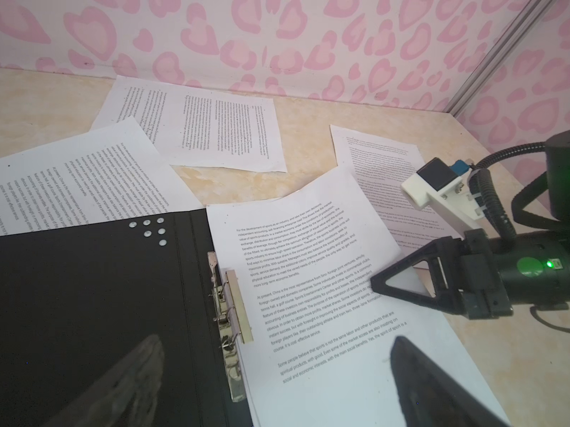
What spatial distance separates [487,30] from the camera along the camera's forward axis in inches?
23.53

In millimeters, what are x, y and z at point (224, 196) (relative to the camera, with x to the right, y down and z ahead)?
(-87, -23, 336)

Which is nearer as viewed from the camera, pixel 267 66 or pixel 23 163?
pixel 23 163

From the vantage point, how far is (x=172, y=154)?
0.354m

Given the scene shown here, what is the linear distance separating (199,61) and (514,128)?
2.538 feet

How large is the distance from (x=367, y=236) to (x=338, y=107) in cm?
34.1

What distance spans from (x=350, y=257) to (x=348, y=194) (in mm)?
113

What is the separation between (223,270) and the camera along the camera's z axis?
0.873 feet

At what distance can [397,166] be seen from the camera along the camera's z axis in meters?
0.491

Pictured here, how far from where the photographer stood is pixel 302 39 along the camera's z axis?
49.7 cm

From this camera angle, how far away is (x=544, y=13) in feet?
1.875

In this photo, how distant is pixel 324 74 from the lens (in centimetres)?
56.6

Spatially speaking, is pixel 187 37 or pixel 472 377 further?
pixel 187 37

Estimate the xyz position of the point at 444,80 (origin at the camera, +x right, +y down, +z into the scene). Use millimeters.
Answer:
(430, -339, 670)

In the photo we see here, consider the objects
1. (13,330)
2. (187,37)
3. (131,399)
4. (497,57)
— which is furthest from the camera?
(497,57)

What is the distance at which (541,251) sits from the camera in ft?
0.671

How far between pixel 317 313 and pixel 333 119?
40.6 cm

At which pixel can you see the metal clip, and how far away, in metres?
(233, 307), 0.233 metres
